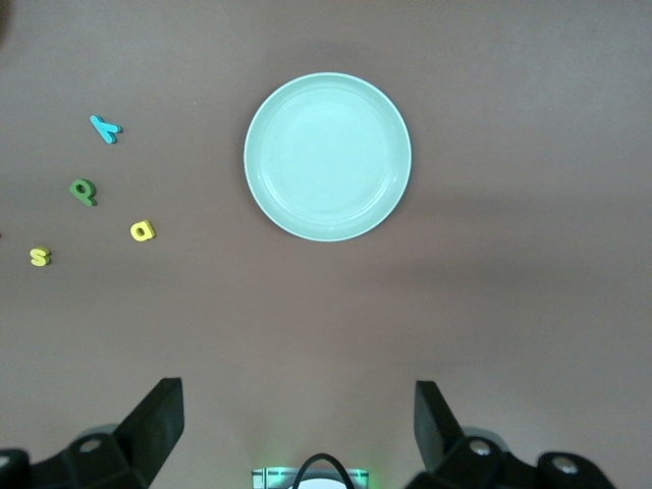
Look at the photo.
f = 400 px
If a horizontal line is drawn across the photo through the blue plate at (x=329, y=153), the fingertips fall below it.
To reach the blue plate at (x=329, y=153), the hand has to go right.
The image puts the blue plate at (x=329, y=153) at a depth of 19.1 inches.
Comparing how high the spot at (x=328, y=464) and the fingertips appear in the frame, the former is lower.
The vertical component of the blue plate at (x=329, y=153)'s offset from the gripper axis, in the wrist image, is 5.3 inches up.
